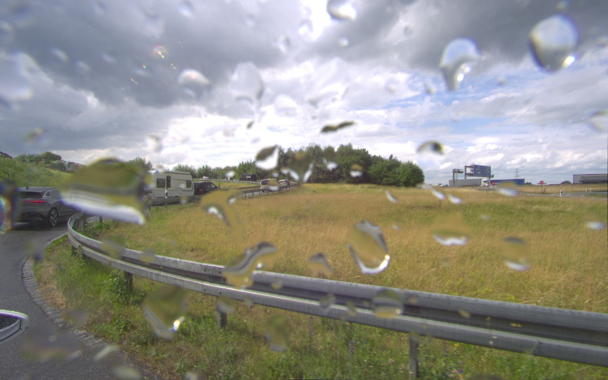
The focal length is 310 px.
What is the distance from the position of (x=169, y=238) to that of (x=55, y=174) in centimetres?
6393

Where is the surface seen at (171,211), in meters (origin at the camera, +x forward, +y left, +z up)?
(18.32, 7.83, -0.87)

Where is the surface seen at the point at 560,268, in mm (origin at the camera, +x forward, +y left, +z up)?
(6768, -5583, -1518)

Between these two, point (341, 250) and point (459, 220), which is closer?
point (341, 250)

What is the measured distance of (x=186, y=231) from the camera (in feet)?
37.8

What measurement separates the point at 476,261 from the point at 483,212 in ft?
53.4

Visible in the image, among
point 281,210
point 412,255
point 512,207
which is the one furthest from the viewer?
point 512,207

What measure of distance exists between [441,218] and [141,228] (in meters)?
17.5

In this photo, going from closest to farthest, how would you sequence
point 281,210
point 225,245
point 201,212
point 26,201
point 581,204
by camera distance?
point 225,245 → point 26,201 → point 201,212 → point 281,210 → point 581,204

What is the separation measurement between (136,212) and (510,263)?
52.9ft

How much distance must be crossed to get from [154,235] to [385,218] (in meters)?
15.2

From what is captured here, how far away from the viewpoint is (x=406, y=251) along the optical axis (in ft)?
29.3

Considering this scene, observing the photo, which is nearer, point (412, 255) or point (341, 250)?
point (412, 255)

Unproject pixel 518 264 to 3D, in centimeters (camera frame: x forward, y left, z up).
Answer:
(762, -525, -161)

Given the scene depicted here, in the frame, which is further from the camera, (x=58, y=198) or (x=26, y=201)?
(x=58, y=198)

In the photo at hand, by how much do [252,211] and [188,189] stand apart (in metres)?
10.1

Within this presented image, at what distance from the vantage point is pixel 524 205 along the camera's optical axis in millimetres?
25692

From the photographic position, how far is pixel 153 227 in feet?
41.5

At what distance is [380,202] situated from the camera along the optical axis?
94.6ft

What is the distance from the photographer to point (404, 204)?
26750 mm

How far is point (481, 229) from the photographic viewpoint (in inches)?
679

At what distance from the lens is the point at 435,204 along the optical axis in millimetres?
27422

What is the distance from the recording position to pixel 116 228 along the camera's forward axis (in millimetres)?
12178
